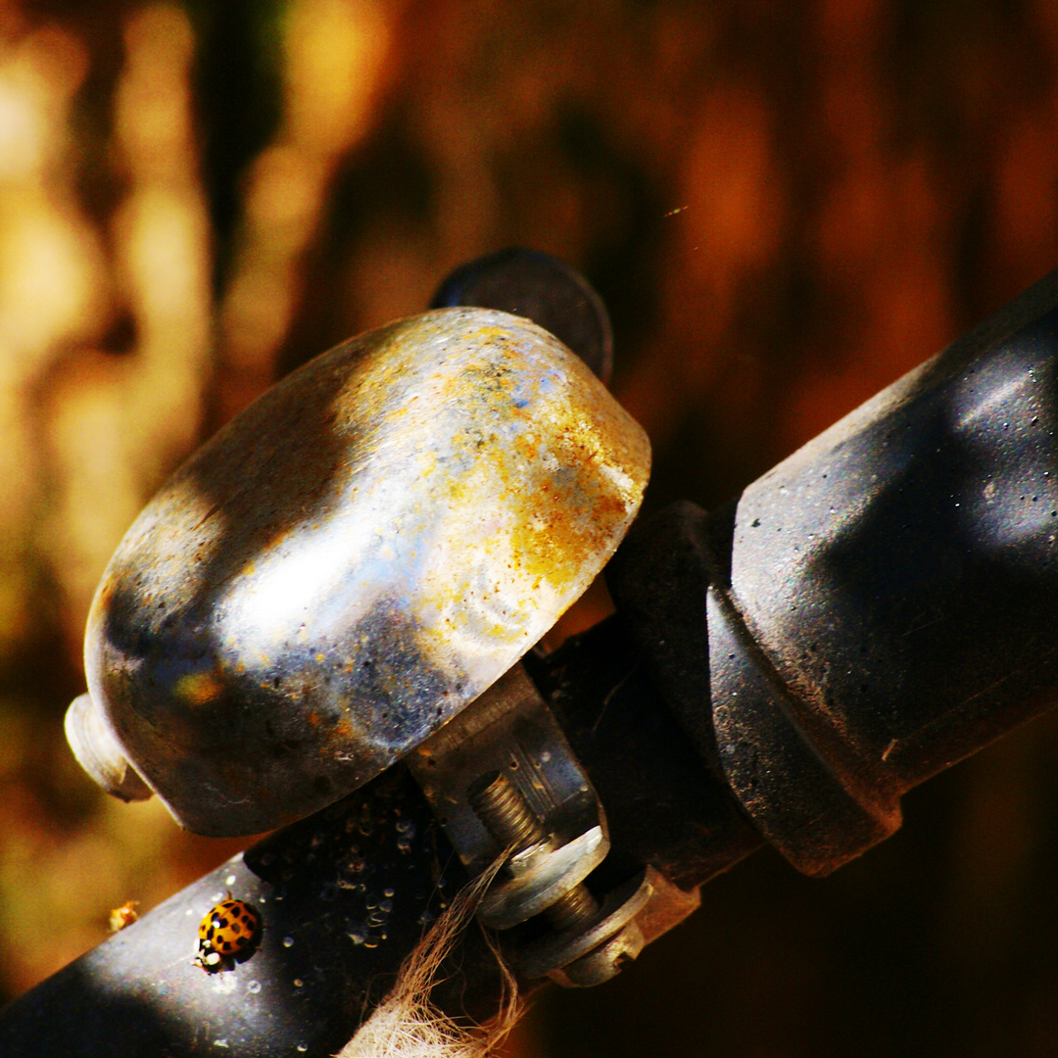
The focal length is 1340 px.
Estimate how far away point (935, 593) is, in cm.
9.8
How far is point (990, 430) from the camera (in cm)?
9.7
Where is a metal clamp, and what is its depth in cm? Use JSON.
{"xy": [541, 831], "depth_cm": 10.5}
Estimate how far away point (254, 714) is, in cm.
9.9
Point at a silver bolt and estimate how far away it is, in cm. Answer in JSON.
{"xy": [572, 901], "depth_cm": 10.5}
